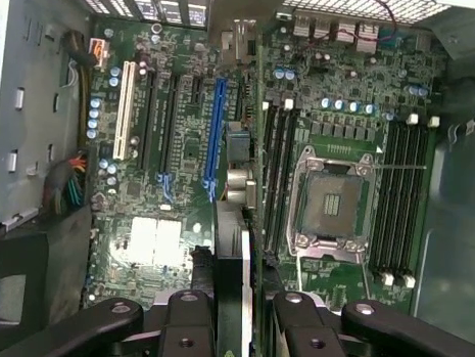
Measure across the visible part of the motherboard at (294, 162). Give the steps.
Real size ~ 31.0 cm
Edges: (90, 158), (430, 165)
Size in the image = sqrt((430 - 90)**2 + (165 - 158)**2) = 340 px
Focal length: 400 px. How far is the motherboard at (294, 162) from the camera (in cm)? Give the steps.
Depth = focal length * real size / size in the image = 400 * 31.0 / 340 = 36.5 cm
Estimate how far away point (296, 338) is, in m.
0.087
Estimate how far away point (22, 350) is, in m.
0.083
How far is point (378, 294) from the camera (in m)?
0.376
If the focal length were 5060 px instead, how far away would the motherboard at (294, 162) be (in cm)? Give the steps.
Depth = focal length * real size / size in the image = 5060 * 31.0 / 340 = 461.4 cm
